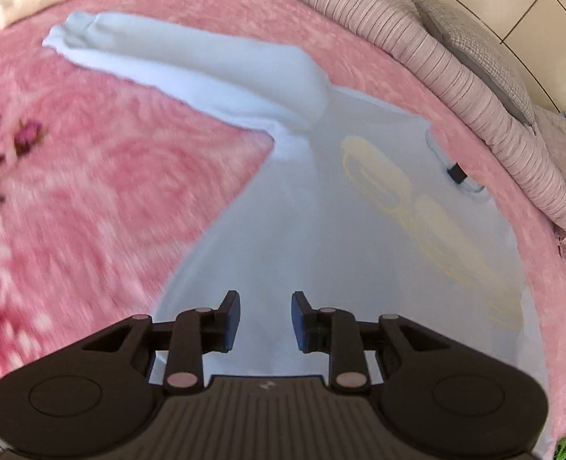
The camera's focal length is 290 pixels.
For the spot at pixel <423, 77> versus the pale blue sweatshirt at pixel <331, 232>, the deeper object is the spot at pixel <423, 77>.
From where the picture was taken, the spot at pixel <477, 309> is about 28.8 centimeters away.
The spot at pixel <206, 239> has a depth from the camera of 17.9 centimeters.
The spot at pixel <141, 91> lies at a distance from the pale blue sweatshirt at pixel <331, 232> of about 22.6 centimeters.
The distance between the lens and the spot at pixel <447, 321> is 25.1 centimeters.
